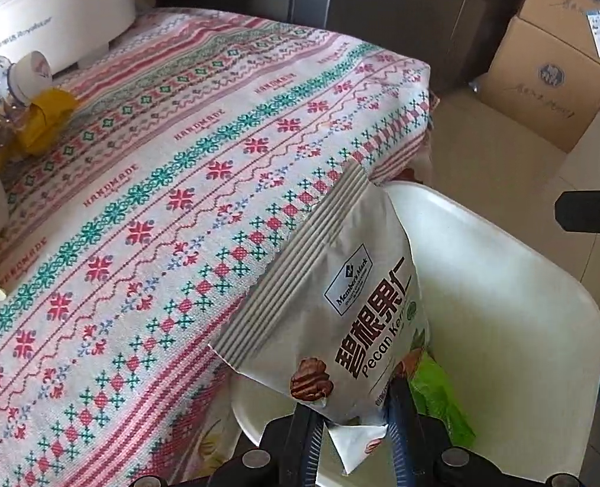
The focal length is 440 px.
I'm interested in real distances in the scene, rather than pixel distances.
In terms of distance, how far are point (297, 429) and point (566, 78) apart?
1.093m

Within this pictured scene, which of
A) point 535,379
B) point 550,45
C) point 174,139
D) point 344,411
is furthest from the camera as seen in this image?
point 550,45

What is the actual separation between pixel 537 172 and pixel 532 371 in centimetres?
70.5

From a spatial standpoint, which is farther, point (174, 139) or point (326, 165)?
point (174, 139)

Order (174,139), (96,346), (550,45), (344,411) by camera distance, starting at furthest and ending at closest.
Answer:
1. (550,45)
2. (174,139)
3. (96,346)
4. (344,411)

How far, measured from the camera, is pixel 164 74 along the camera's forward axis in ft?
0.933

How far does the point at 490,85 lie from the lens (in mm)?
916

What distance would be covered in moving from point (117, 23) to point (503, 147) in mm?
882

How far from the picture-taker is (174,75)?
11.11 inches

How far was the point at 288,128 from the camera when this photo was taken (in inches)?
9.12

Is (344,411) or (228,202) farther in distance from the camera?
(228,202)

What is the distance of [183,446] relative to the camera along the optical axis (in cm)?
13.6

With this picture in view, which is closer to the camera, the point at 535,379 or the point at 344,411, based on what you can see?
the point at 344,411

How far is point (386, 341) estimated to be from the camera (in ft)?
0.311

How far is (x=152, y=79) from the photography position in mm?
280

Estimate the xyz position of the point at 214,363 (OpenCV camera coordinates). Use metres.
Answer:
(-0.037, 0.049, 0.147)

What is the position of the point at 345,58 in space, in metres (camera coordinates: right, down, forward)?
(0.033, -0.162, 0.290)

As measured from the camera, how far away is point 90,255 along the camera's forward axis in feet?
0.571

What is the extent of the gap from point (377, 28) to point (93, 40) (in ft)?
1.326

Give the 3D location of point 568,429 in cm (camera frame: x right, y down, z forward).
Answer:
(18.5, 12.6, 18.2)

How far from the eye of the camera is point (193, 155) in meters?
0.216

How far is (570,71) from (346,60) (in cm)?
85.5

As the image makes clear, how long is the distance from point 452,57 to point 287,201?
2.709 ft
